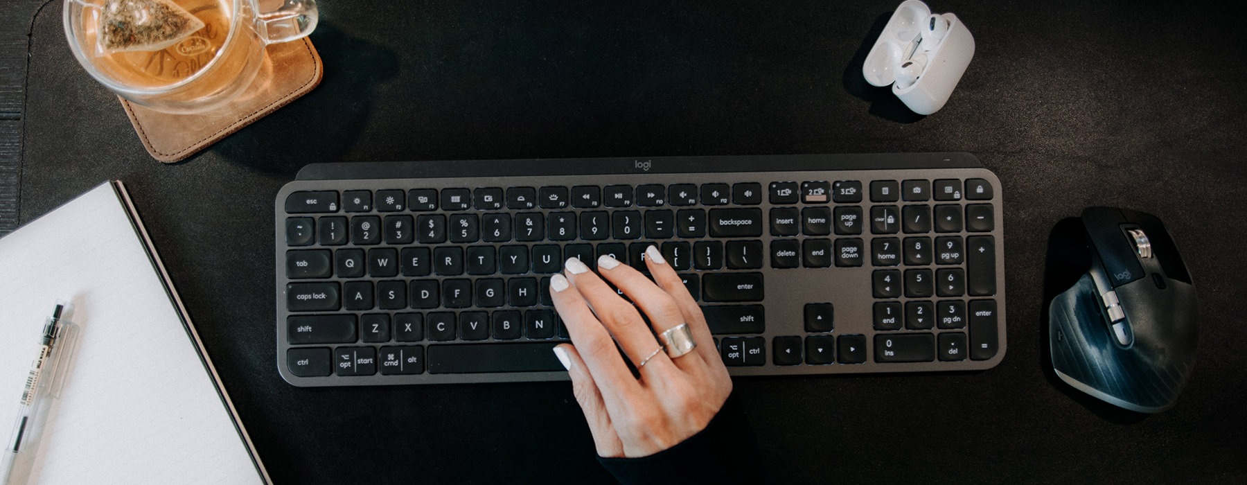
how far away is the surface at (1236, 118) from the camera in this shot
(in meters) About 0.488 meters.
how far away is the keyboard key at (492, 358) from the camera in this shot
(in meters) About 0.459 meters.
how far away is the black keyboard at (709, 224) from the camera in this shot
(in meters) About 0.463 meters.
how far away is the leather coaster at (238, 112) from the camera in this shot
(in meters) About 0.478 meters.
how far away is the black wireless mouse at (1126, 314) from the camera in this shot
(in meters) About 0.445 meters.
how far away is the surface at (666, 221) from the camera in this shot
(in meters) About 0.460 meters.
